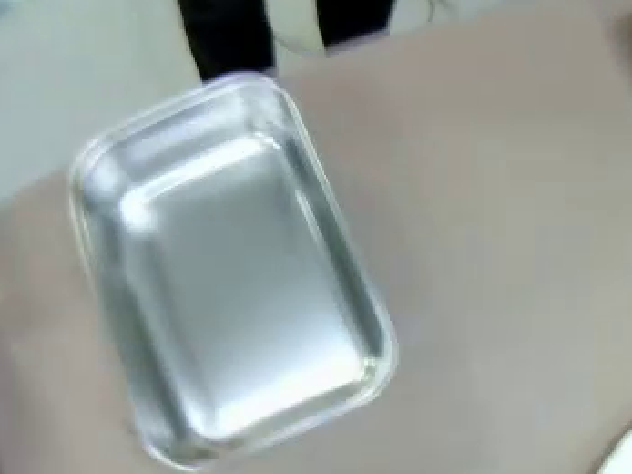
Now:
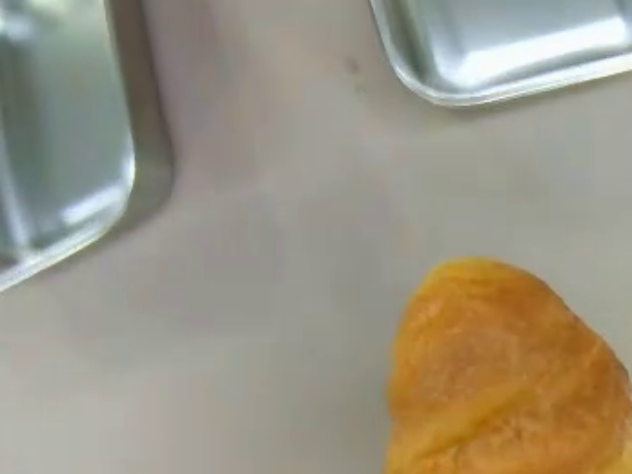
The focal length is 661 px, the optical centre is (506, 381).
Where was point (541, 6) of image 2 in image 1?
[269, 359]
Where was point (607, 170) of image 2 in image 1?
out of view
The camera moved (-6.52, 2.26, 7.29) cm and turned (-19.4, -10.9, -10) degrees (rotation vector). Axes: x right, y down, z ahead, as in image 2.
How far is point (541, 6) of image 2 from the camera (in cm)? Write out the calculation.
In image 1: (269, 359)
Lens distortion: too large to triangulate
Estimated depth ≈ 26.3 cm
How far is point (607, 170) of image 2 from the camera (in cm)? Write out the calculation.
In image 1: out of view, so can't triangulate
Estimated depth ≈ 28.4 cm
